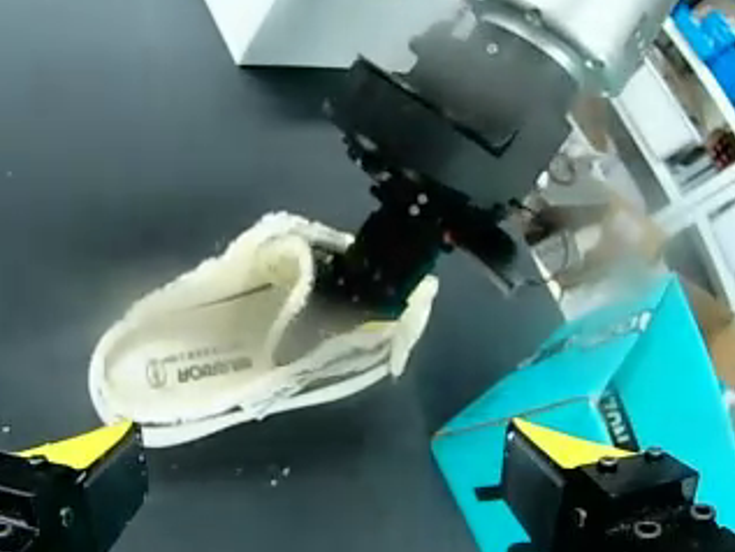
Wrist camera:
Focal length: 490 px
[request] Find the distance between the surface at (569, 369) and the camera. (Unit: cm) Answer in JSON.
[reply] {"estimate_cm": 35.4}
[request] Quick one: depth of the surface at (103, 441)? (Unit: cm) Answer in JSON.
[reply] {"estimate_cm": 9.1}
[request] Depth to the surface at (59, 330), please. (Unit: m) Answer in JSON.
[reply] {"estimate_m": 0.259}
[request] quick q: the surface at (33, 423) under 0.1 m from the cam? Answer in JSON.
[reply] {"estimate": false}
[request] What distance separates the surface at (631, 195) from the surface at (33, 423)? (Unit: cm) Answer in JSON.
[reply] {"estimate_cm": 244.1}
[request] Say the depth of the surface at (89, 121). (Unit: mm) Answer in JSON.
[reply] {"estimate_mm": 327}
